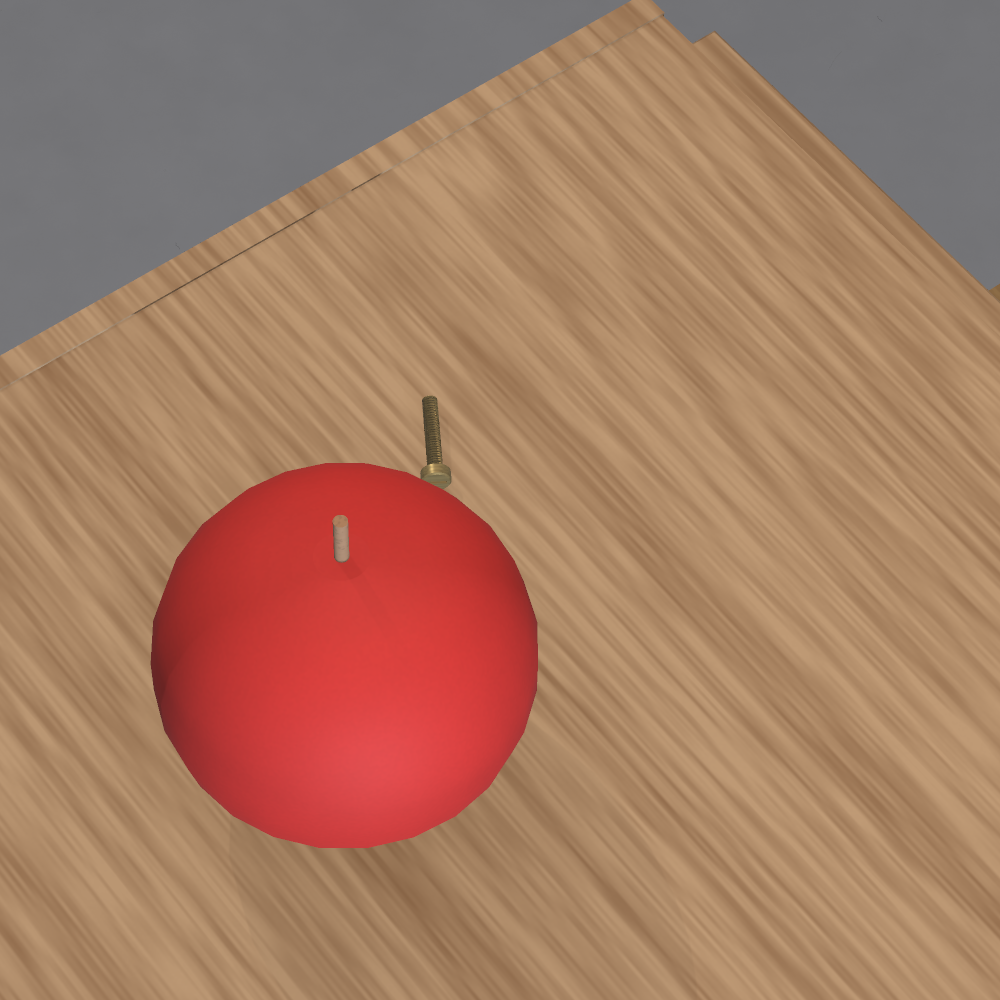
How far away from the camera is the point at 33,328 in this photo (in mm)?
2049

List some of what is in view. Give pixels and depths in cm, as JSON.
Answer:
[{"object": "bolt", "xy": [433, 446], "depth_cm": 66.0}]

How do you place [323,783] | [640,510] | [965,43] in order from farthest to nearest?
[965,43], [640,510], [323,783]

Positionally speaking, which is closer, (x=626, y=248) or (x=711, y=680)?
(x=711, y=680)

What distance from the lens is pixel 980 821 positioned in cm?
62.1

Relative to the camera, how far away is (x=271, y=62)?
2.168 m

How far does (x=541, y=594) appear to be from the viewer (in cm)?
64.7

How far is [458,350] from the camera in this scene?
2.226 feet

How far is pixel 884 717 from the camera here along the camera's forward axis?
633mm

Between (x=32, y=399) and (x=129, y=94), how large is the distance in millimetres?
1505

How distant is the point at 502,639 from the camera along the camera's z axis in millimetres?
584

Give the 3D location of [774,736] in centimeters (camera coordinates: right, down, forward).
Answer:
(4.9, 4.2, 63.0)

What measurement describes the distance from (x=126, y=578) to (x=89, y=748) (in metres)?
0.036

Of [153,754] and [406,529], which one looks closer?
[406,529]

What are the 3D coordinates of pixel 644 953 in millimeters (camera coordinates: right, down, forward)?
(25, 77, 605)

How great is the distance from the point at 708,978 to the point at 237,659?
0.327 ft

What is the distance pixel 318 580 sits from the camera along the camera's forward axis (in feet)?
1.888

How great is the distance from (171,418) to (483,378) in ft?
0.196
